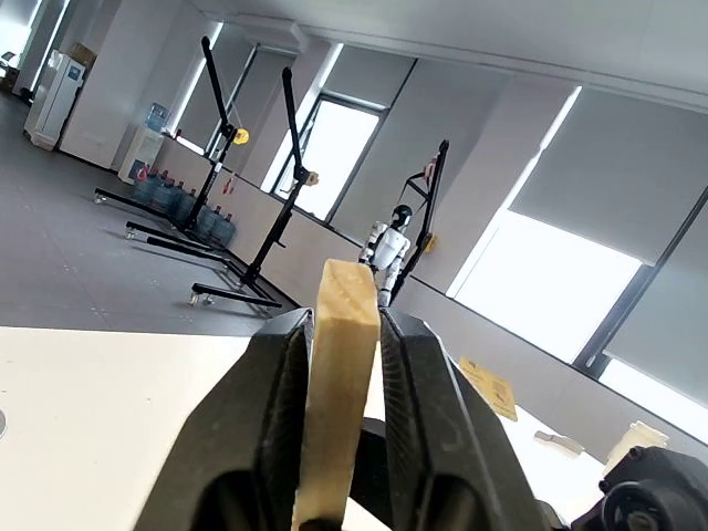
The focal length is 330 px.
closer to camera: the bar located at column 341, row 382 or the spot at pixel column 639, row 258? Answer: the bar located at column 341, row 382
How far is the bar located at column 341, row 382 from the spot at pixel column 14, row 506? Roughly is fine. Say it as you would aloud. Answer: twenty-eight centimetres
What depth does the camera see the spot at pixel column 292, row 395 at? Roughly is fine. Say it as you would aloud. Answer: seven centimetres
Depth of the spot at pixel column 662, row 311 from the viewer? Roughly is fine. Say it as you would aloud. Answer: two hundred ten centimetres
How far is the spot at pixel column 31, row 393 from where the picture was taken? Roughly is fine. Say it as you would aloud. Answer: twenty-nine centimetres
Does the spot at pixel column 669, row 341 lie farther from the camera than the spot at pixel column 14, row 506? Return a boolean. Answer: true
